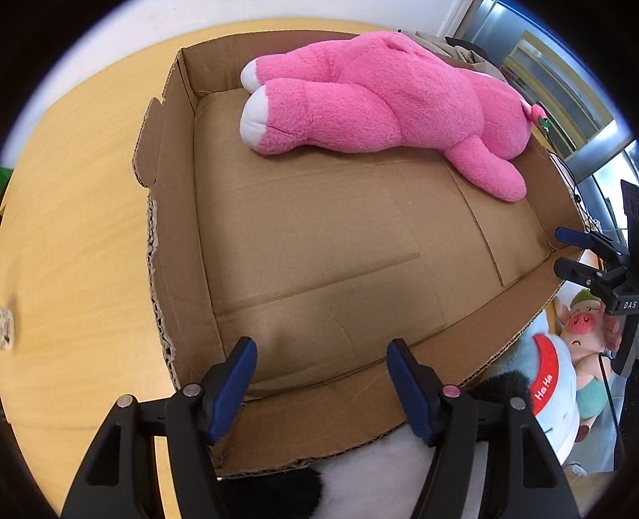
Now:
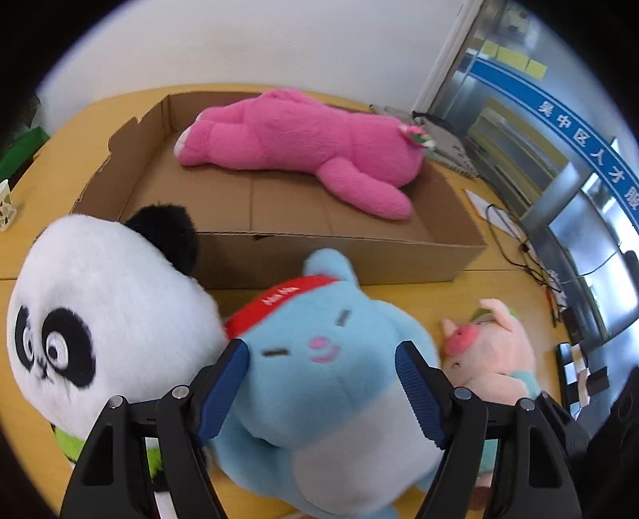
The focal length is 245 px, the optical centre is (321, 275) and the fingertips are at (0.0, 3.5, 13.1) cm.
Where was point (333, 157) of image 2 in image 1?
[469, 137]
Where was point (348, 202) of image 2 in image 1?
[484, 189]
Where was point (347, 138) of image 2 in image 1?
[481, 113]
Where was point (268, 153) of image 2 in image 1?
[406, 134]
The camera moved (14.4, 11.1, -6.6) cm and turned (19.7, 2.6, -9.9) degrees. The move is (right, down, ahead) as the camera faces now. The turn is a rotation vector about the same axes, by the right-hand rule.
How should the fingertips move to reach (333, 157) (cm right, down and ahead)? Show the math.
Same point in image 1: (469, 137)
Lens distortion: too large to triangulate
Depth ~ 29.5 cm
Right of the camera ~ 1.6 cm
Down from the camera ~ -15.5 cm
Offset = (right, down, depth) - fingertips = (1.6, -15.5, 29.5) - (0.0, 3.5, 13.1) = (1.6, -19.0, 16.4) cm
Between the fingers? no
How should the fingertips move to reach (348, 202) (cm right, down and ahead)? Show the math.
Same point in image 1: (484, 189)
Lens distortion: too large to triangulate
Depth ~ 31.2 cm
Right of the camera ~ 3.6 cm
Down from the camera ~ -9.7 cm
Offset = (right, down, depth) - fingertips = (3.6, -9.7, 31.2) - (0.0, 3.5, 13.1) = (3.6, -13.2, 18.1) cm
Between the fingers? no
